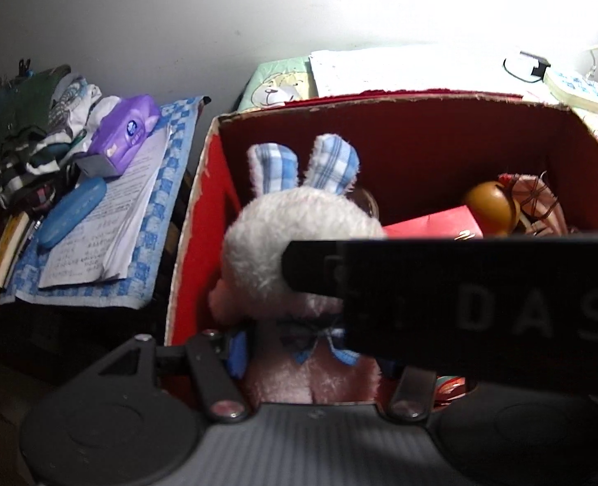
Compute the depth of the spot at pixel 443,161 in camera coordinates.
Roughly 21.7 centimeters from the viewpoint.

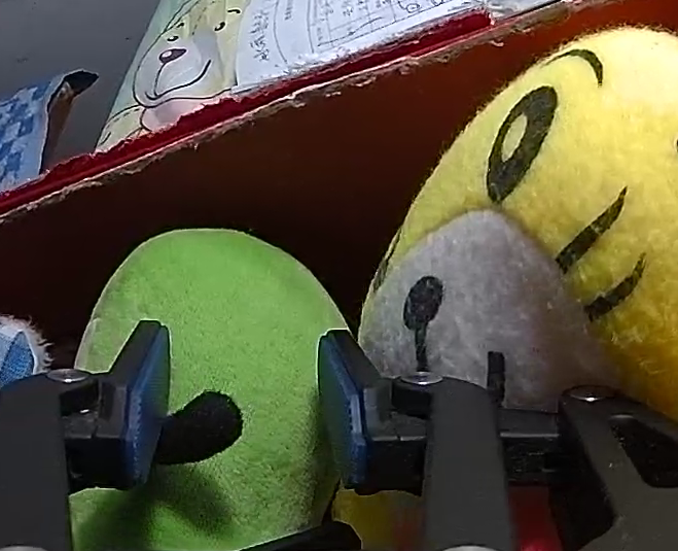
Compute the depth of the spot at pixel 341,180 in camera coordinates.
Roughly 19.6 centimeters from the viewpoint.

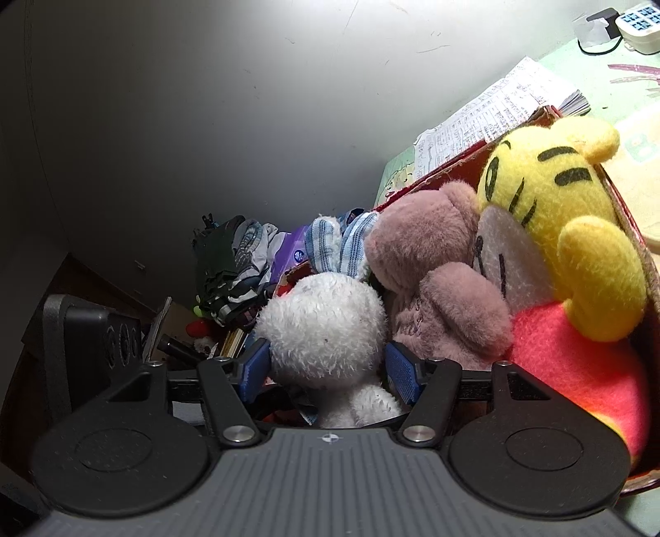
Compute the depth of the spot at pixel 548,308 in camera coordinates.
Roughly 9.6 centimeters from the viewpoint.

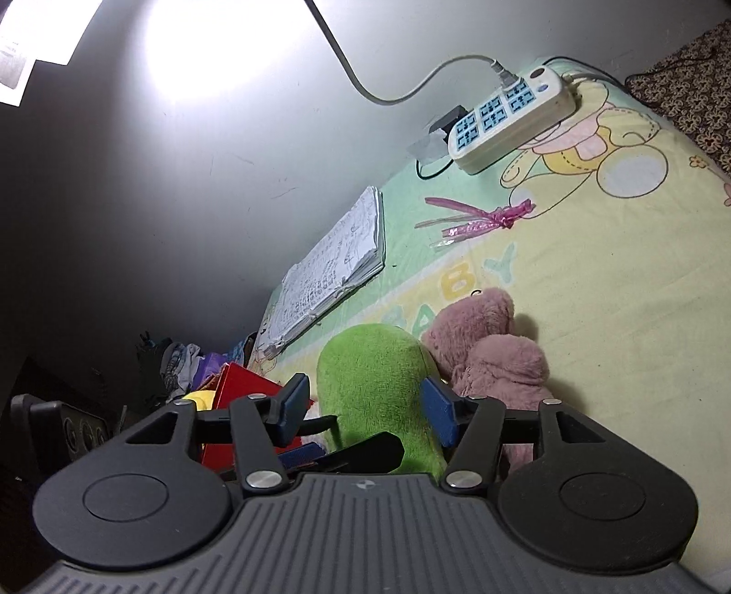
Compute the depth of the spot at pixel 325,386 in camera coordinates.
Roughly 18.7 centimeters from the viewpoint.

